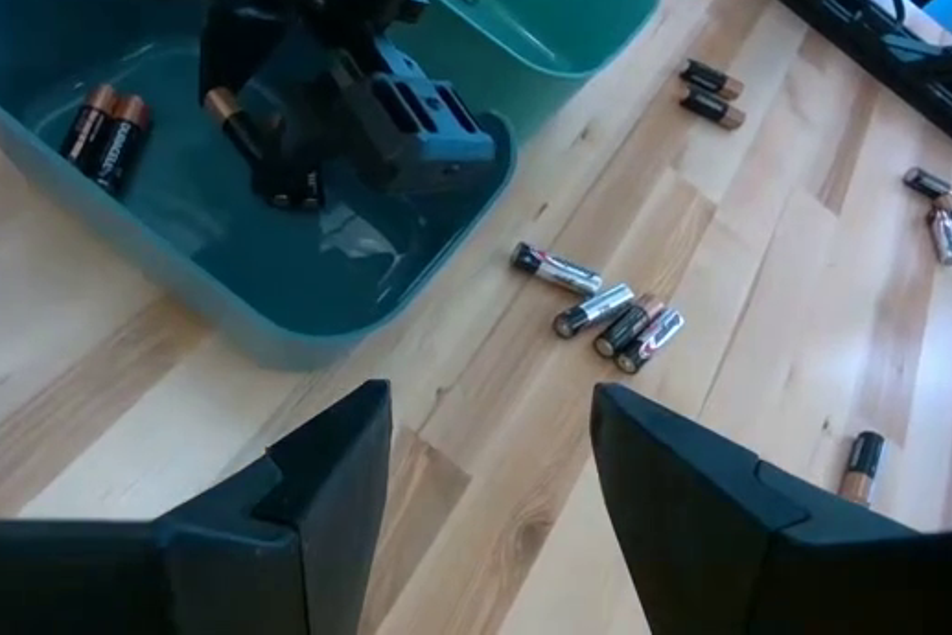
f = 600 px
[request] Is pulling the dark copper-ended battery at (81, 146) to the right in the photo a way to move it away from the silvery-grey battery at (610, 302)?
[reply] no
[request] If a sideways scanning beam hits the dark copper-ended battery at (81, 146) after the copper-tipped battery at (700, 74), is it travelling toward the right or left?
[reply] left
[request] If the photo is rotated 90 degrees clockwise, which ends up farther right: the silvery-grey battery at (610, 302) or the dark copper-ended battery at (81, 146)?
[reply] the dark copper-ended battery
[request] Rotate this image 180 degrees: would the dark copper-ended battery at (81, 146) then appear lower than the silvery-grey battery at (610, 302)?
[reply] yes
[request] If the dark copper-ended battery at (81, 146) is ranked as less distant from the camera than the copper-tipped battery at (700, 74), is that ranking wrong or correct?
[reply] correct
